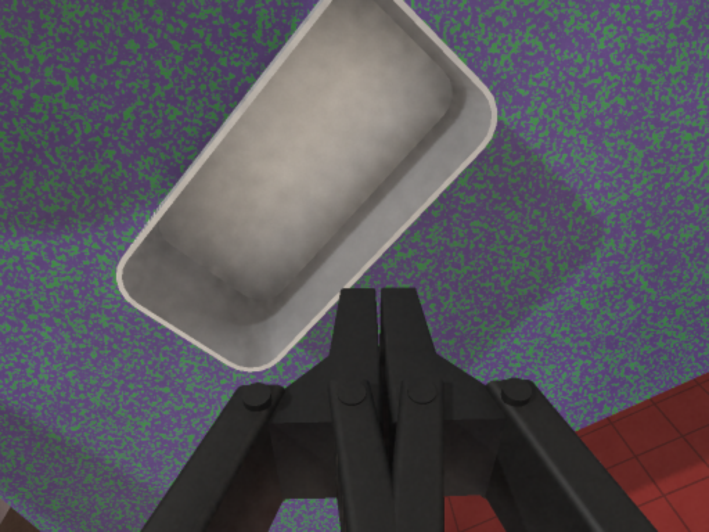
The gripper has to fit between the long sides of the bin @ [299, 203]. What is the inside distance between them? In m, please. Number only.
0.066
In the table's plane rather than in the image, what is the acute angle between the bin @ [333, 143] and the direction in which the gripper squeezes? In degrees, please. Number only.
47
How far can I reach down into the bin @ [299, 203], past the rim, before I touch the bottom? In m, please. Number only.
0.055
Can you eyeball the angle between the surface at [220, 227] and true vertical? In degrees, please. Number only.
90
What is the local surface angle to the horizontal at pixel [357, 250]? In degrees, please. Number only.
90
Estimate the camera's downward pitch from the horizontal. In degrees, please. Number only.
64
